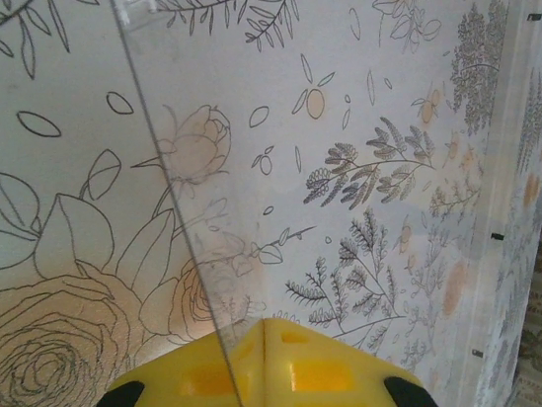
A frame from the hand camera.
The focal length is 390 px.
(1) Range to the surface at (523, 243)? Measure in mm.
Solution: Somewhere near 444 millimeters.
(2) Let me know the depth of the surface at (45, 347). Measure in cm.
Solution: The camera is 7.3 centimeters from the surface at (45, 347).
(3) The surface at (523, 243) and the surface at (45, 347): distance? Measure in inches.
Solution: Best guess: 19.6 inches.
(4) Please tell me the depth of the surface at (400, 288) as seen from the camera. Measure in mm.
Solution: The depth is 198 millimeters.
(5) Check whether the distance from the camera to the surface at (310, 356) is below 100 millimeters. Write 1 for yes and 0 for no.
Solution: 1
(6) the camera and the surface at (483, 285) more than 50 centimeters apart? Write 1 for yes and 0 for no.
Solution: 0
